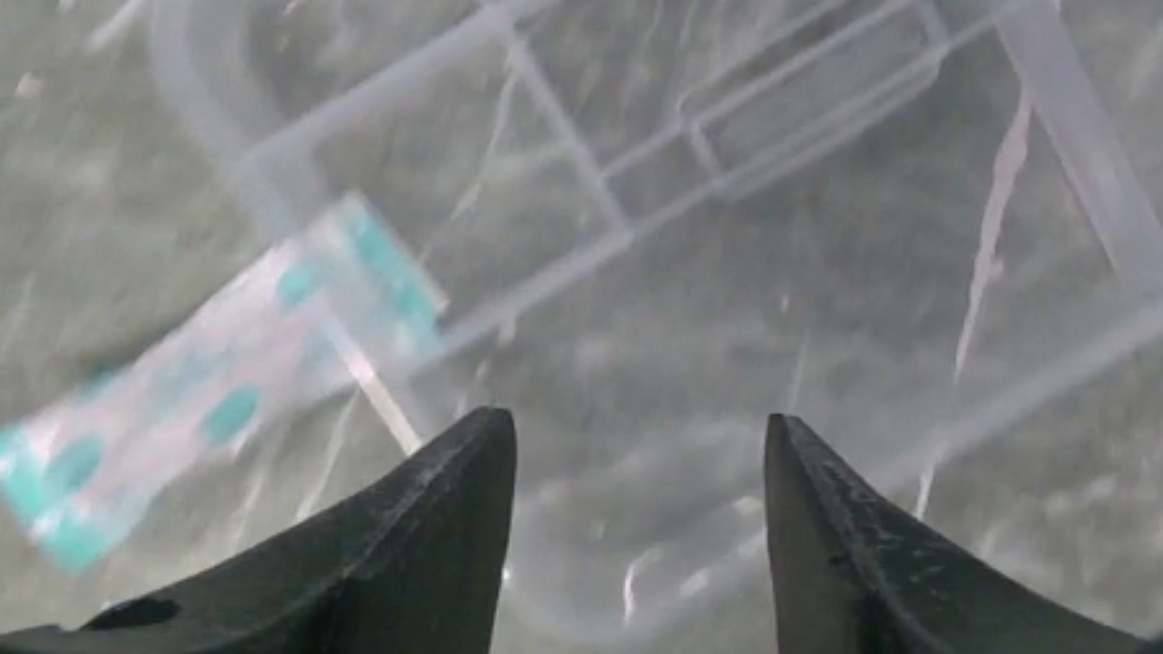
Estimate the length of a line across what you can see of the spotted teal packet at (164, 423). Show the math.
Physical size ≈ 9.0 cm
Edge pixels: (20, 521), (410, 259)
Size in pixels = sqrt((410 - 20)^2 + (521 - 259)^2) = 470 px
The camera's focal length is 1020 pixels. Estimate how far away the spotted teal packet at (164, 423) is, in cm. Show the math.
Distance = focal length * physical size / size in pixels = 1020 * 9.0 / 470 = 19.5 cm
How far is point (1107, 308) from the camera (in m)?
0.227
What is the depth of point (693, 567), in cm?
23.2
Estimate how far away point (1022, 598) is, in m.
0.082
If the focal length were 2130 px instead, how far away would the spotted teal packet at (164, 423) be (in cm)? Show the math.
Distance = focal length * physical size / size in pixels = 2130 * 9.0 / 470 = 40.8 cm
